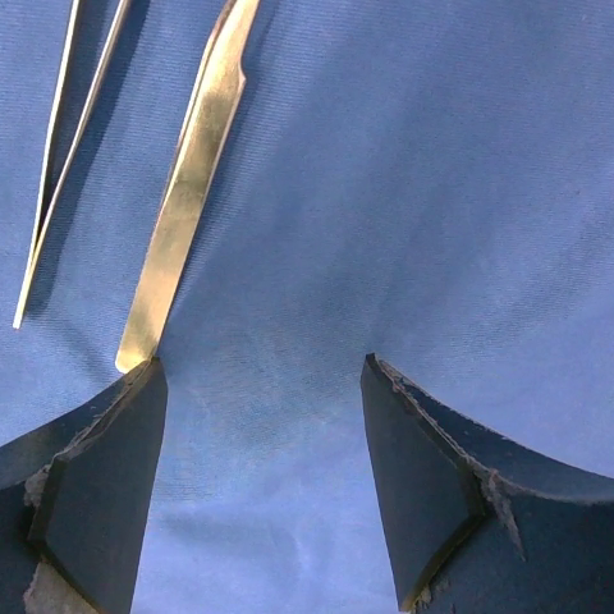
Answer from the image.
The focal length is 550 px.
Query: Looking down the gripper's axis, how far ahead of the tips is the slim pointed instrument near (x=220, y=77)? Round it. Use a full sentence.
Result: To be level with the slim pointed instrument near (x=220, y=77), the gripper must still advance 3 cm.
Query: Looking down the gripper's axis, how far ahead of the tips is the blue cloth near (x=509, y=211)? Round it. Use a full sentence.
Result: To be level with the blue cloth near (x=509, y=211), the gripper must still advance 3 cm.
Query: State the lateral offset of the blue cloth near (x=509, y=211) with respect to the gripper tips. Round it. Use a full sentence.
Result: Centering the tool tip on the blue cloth near (x=509, y=211) calls for a sideways translation of 6 cm right.
